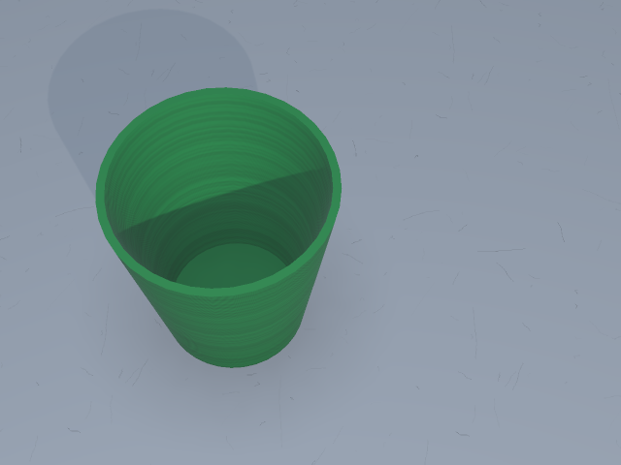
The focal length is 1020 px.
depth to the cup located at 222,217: 42.6 cm
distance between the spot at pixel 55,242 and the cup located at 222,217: 7.8 cm
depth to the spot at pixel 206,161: 39.7 cm
